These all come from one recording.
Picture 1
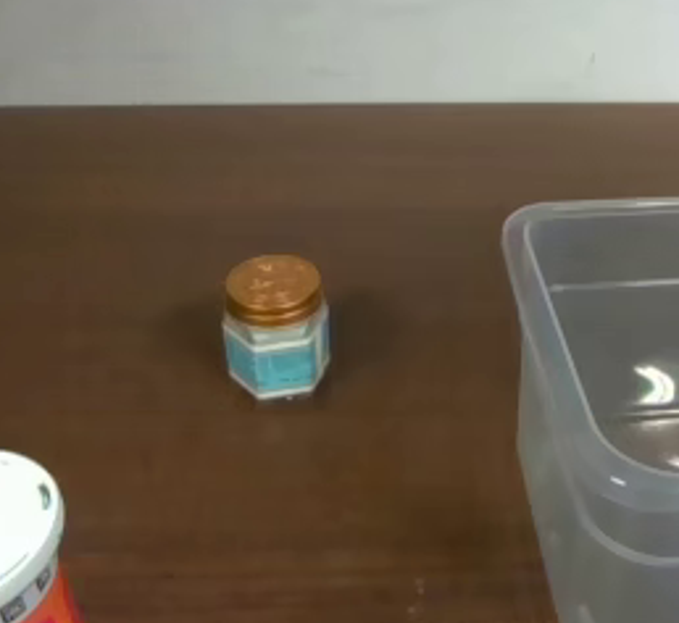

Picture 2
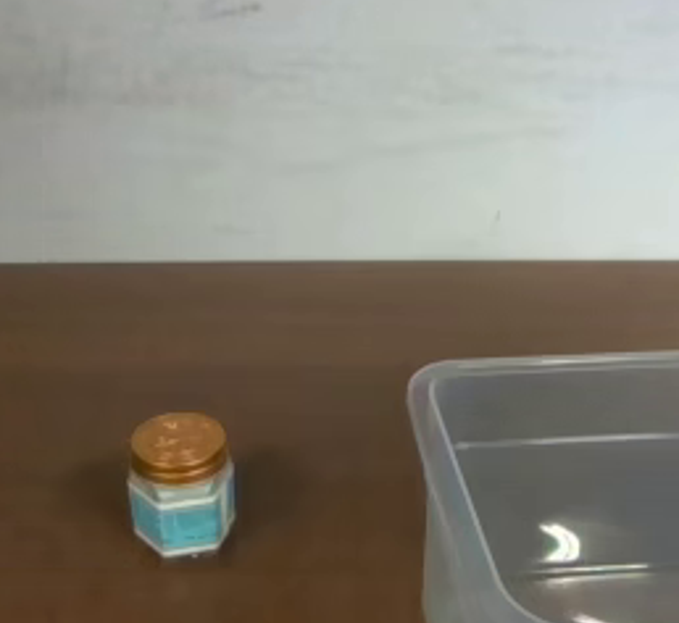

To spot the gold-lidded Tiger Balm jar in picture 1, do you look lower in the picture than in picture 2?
no
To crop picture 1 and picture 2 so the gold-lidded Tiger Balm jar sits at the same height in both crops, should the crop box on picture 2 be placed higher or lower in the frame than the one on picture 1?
lower
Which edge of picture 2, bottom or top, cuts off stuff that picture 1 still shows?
bottom
